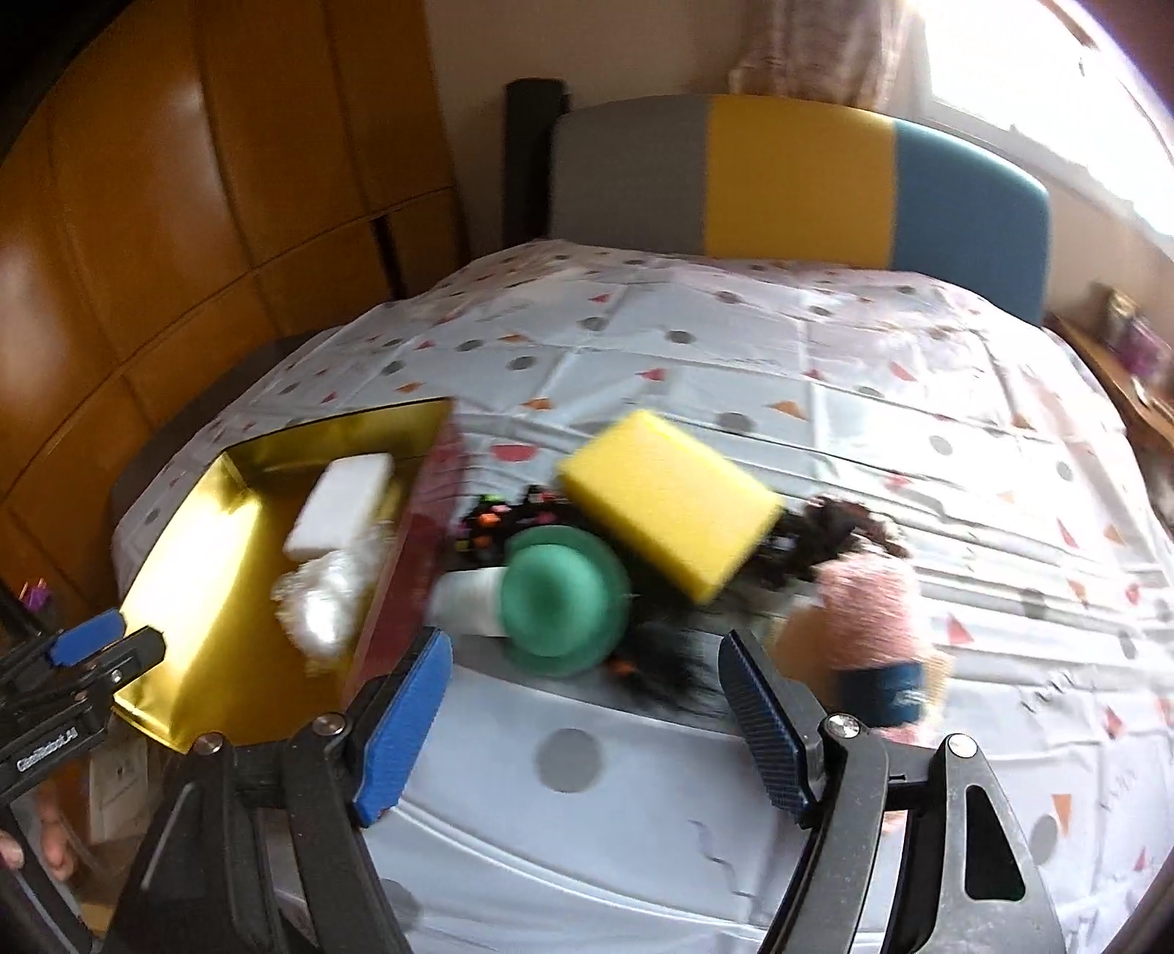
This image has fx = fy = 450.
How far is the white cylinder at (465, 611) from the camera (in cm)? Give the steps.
Physical span: about 3.3 cm
Edge pixels: (465, 571), (466, 635)
Apparent span = sqrt((466 - 465)^2 + (635 - 571)^2) = 64 px
Depth = focal length * physical span / apparent span = 450 * 3.3 / 64 = 23.2 cm
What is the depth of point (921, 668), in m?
0.145
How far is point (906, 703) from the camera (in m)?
0.138
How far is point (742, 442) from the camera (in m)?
0.327
